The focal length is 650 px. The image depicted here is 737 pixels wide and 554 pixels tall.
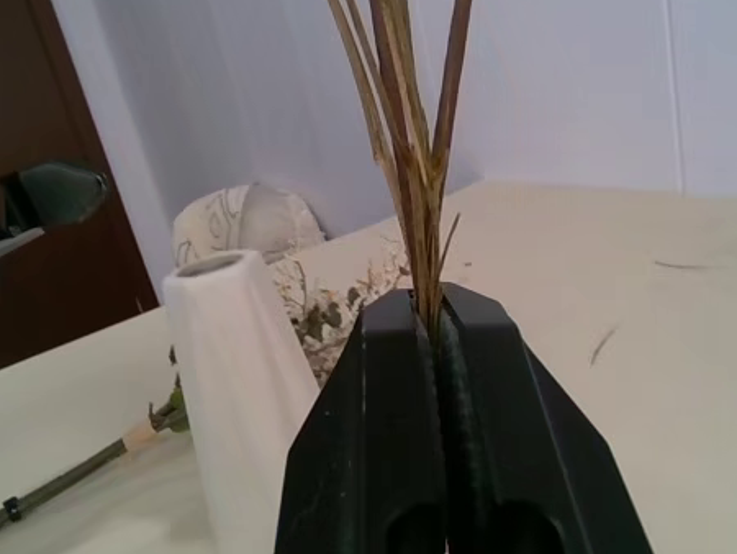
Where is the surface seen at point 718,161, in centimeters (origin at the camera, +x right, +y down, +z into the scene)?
(33.1, -11.0, 60.4)

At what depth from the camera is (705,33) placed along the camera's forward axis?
0.57 m

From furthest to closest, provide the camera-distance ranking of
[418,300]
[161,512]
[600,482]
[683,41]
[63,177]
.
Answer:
[683,41]
[161,512]
[63,177]
[418,300]
[600,482]

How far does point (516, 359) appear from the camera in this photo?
0.07 meters

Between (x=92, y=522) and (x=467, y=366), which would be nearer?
(x=467, y=366)

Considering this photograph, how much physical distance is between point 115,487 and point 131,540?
0.192ft

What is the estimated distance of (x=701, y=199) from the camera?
61.3 cm

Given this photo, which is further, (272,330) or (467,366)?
(272,330)

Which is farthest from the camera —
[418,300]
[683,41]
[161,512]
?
[683,41]

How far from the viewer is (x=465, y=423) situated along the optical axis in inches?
2.64

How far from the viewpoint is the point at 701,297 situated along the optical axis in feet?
1.43

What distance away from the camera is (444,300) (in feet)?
0.29

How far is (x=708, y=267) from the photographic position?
18.54 inches

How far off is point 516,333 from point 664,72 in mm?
630

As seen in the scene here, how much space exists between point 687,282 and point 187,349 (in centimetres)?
35.7

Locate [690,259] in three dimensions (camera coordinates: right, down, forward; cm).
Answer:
(24.7, -1.3, 49.1)

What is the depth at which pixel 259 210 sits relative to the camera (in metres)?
1.21

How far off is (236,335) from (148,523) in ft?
0.50

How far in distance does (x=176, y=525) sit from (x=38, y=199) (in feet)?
0.62

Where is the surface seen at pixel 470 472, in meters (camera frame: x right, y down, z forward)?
(0.010, 0.019, 0.064)

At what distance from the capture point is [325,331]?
41.7 cm

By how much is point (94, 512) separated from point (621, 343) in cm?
33.8

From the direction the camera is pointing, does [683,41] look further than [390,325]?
Yes
